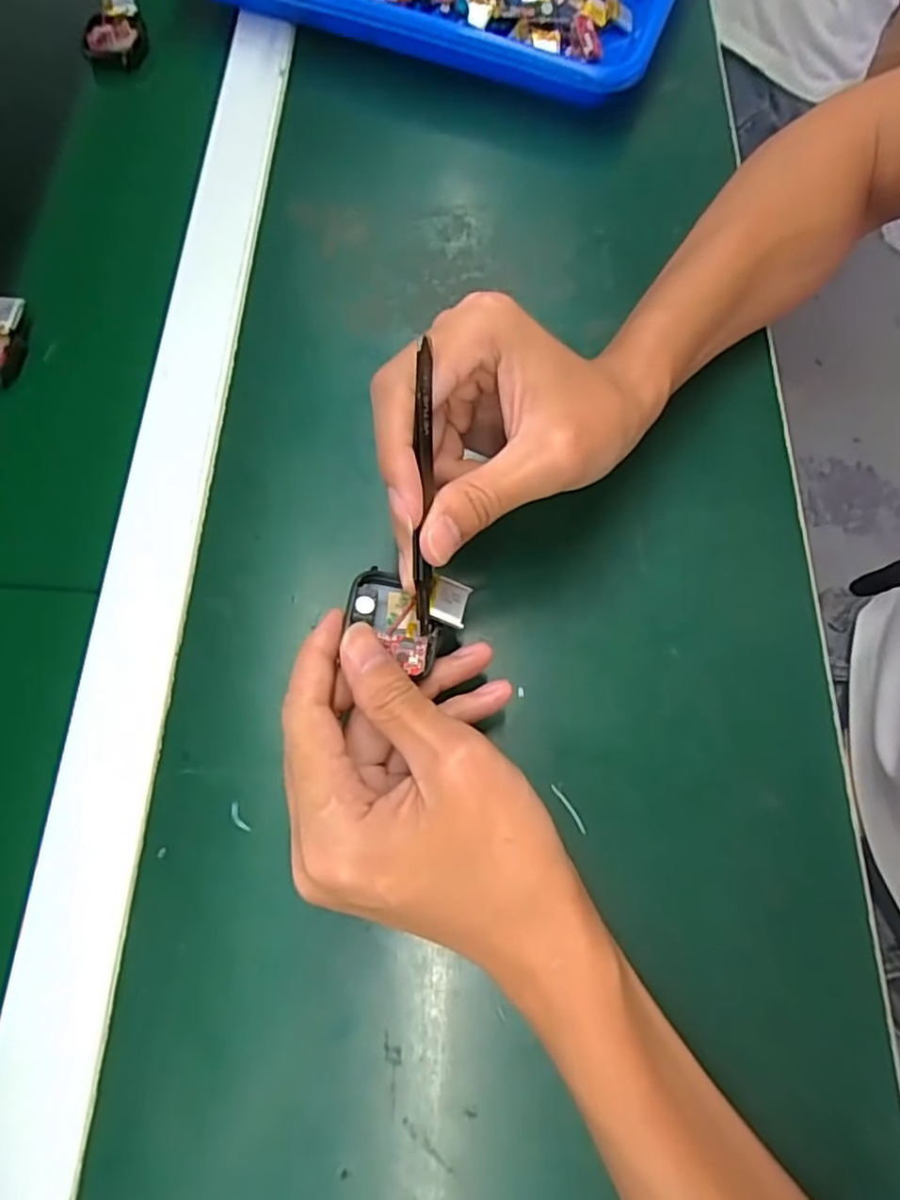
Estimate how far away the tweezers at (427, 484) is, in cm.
23.1
